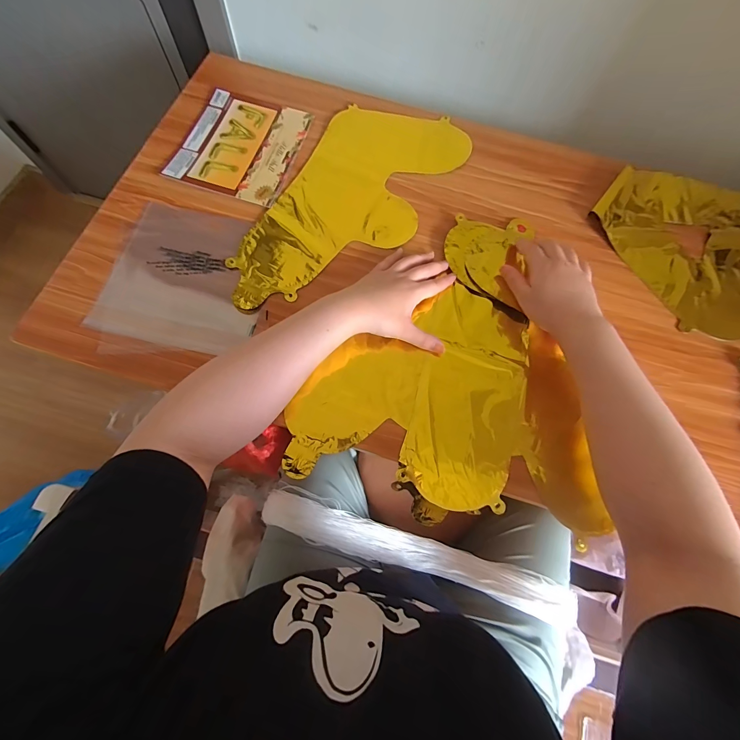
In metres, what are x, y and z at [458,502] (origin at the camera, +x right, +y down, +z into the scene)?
(0.099, 0.148, 0.373)

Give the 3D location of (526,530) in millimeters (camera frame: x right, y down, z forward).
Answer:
(273, 280, 584)

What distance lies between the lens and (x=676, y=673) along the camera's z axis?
21.6 cm

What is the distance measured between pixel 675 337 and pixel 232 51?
955 mm

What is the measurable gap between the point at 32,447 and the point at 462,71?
190.7cm

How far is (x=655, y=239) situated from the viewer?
48.0 centimetres

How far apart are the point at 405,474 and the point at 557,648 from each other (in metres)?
0.421

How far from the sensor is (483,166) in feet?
1.770

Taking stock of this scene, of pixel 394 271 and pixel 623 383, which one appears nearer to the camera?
pixel 623 383

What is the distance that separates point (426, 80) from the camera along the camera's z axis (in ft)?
2.227

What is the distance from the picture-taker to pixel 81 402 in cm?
143.5

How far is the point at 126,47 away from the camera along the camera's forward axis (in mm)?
1211

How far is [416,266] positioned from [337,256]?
0.359 feet

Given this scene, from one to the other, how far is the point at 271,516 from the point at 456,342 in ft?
1.415

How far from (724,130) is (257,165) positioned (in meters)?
0.837

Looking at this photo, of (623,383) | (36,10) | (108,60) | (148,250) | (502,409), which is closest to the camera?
(623,383)

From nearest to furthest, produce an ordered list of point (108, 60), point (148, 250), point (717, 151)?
point (148, 250)
point (717, 151)
point (108, 60)

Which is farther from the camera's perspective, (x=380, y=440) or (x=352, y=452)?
(x=352, y=452)

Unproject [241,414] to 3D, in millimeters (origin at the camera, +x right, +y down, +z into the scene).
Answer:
(-130, 45, 339)

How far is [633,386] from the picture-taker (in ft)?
1.065

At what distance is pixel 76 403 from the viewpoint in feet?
4.667

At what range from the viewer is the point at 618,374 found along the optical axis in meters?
0.336

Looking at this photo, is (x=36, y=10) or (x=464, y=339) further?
(x=36, y=10)
